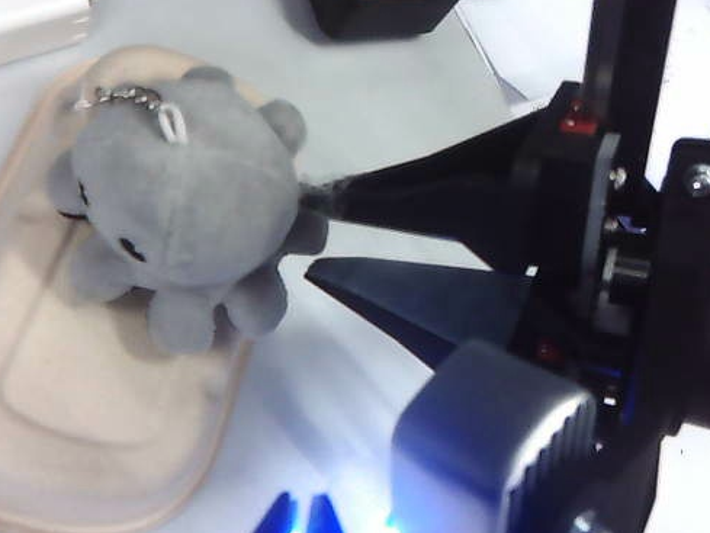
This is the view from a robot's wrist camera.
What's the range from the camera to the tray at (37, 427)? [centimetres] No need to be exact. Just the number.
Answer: 20
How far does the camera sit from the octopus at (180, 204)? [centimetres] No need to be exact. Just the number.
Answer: 17
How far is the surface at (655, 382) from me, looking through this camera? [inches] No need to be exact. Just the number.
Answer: 6
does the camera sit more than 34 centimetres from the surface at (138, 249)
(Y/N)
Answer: N
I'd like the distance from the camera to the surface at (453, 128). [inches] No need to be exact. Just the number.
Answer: 14
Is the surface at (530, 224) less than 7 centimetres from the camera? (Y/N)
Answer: N
